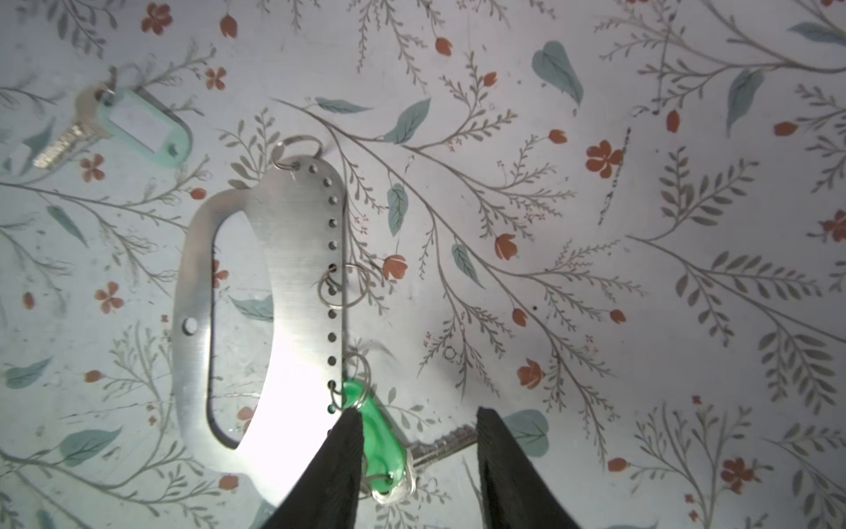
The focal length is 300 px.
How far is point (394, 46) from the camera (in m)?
0.147
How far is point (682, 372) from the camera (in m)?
0.133
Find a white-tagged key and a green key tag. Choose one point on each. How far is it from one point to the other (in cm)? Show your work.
White-tagged key: at (83, 131), depth ≈ 14.9 cm
Green key tag: at (130, 118), depth ≈ 14.6 cm
Gap in the image plane ≈ 2.8 cm
Depth gap = 14.9 - 14.6 = 0.3 cm
Distance = √(gap in the image plane² + depth gap²) = √(2.8² + 0.3²) = 2.8 cm
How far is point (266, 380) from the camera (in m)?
0.140
